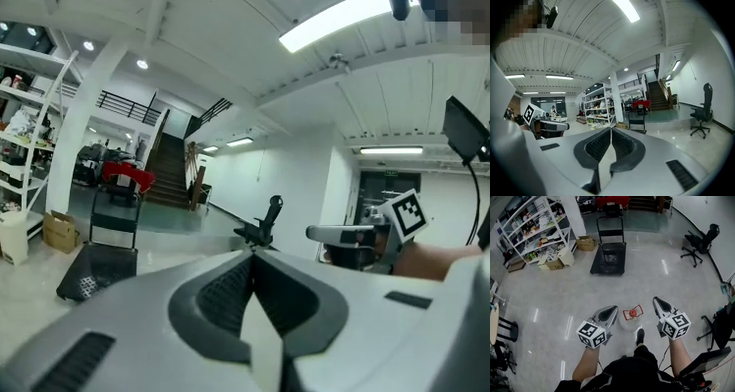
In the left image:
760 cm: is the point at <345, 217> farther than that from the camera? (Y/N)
N

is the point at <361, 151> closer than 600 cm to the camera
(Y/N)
Y

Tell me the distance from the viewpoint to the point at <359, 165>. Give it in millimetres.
about 3692 mm

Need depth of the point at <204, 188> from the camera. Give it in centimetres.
about 452.8 cm

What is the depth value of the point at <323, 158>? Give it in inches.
about 100.7 in

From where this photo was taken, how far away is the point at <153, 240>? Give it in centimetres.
about 192.9 cm

